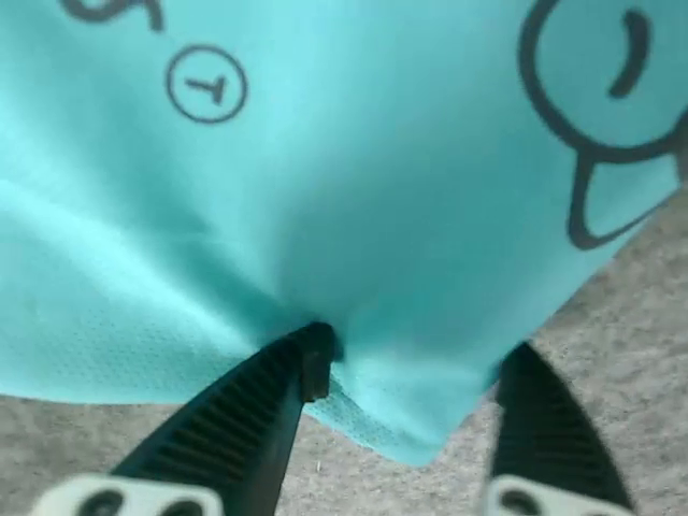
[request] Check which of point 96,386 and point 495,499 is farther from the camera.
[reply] Point 96,386
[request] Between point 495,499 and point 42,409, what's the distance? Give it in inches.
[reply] 4.6 inches
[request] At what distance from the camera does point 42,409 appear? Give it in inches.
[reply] 5.1 inches
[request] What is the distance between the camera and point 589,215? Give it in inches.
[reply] 4.1 inches
